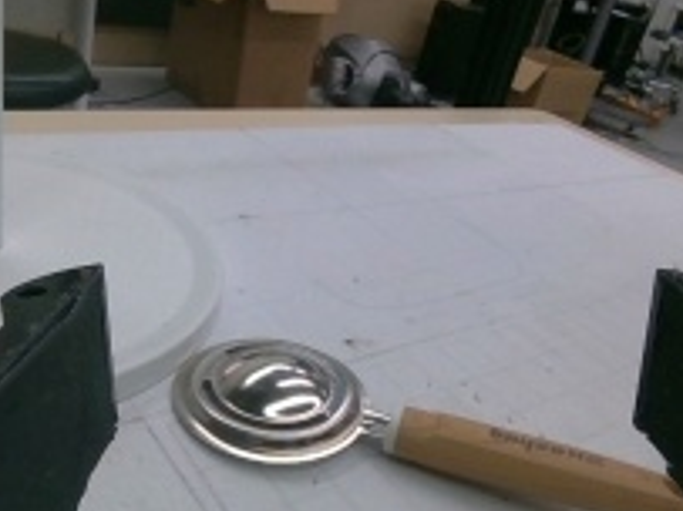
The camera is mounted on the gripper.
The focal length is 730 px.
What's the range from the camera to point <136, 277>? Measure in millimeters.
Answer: 312 millimeters
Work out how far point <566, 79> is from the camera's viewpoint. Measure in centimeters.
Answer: 278.0 centimeters
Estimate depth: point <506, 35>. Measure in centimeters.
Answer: 154.1 centimeters
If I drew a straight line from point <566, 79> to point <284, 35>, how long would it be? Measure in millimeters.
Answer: 1111 millimeters
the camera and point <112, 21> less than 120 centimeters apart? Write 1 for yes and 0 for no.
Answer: 0
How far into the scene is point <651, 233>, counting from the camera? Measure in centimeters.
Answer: 54.7 centimeters
